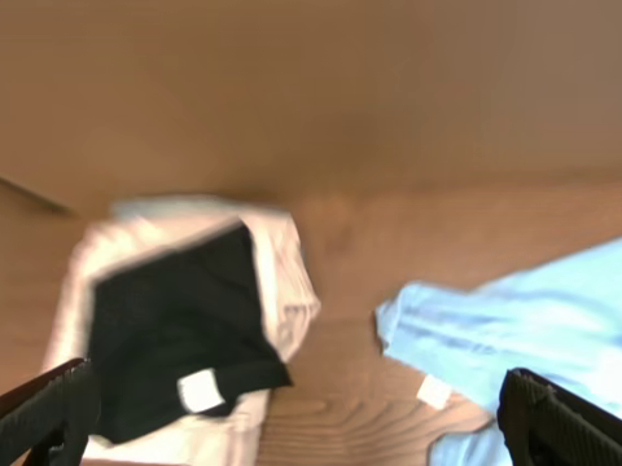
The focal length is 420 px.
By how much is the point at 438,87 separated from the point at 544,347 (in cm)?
28.9

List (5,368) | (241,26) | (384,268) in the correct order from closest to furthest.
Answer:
1. (241,26)
2. (384,268)
3. (5,368)

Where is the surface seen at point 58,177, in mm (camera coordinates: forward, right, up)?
(505, -309, 67)

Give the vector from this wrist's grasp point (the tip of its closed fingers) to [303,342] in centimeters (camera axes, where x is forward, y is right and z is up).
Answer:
(38.9, -0.6, -9.2)

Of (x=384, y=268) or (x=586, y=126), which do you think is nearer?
(x=586, y=126)

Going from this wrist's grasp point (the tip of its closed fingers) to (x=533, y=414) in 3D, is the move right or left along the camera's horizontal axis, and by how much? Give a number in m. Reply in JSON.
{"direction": "right", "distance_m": 0.046}

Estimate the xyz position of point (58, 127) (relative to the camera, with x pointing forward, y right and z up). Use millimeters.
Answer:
(398, -243, 102)

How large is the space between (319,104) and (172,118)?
0.136m

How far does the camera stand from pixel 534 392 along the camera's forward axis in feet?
0.272

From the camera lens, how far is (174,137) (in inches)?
16.42

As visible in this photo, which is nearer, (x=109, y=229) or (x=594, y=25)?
(x=594, y=25)

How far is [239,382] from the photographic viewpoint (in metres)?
0.371

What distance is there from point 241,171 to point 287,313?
172 mm

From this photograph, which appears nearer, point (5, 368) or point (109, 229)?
point (109, 229)

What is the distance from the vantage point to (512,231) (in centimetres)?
49.0

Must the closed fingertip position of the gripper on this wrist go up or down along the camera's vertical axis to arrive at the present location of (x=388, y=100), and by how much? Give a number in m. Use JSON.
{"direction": "up", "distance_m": 0.147}

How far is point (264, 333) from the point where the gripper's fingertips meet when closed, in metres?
0.310

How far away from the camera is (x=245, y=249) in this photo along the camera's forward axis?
42.3 cm

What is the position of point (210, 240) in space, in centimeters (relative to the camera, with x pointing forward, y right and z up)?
(42.7, -10.3, -0.7)

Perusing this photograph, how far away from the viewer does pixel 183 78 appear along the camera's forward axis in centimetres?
33.2

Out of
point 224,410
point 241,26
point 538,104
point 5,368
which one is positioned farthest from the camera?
point 5,368

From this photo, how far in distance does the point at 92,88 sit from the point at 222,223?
0.174 meters

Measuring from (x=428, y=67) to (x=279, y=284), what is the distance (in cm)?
25.1

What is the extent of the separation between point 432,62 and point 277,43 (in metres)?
0.116

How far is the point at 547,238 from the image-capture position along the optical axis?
0.479 m

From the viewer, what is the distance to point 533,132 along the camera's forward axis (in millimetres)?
410

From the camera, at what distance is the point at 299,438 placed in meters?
0.445
